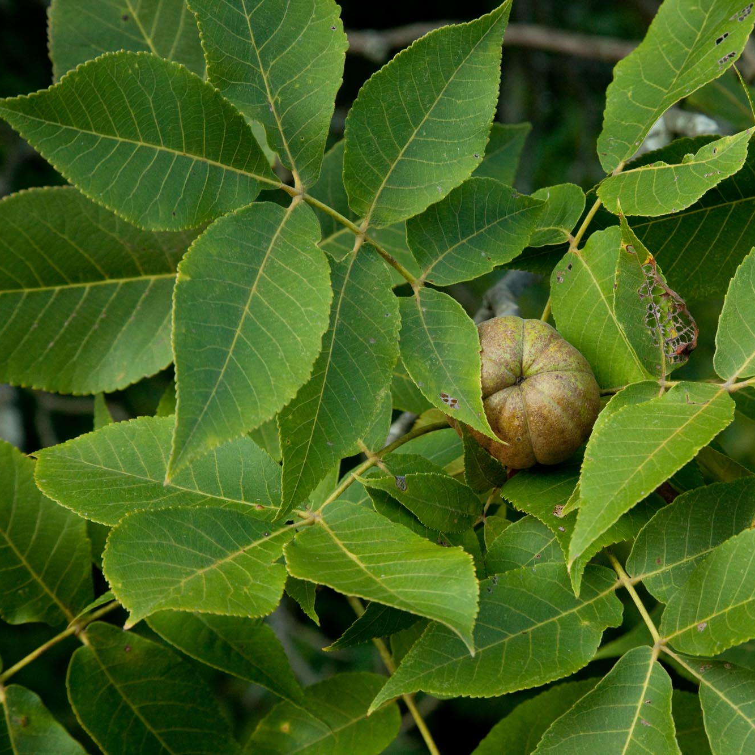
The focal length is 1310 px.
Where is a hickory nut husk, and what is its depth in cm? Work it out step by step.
Pixel: (534, 392)
Edges: (515, 318), (552, 463)
Size in the image = √((552 − 515)² + (463 − 318)²) = 150 px
Physical size ≈ 4.3 cm
Depth = focal length × physical size ÷ size in the image = 1310 × 4.3 ÷ 150 = 37.6 cm
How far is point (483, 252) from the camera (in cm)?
37.9
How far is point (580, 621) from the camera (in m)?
0.352
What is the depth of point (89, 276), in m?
0.430
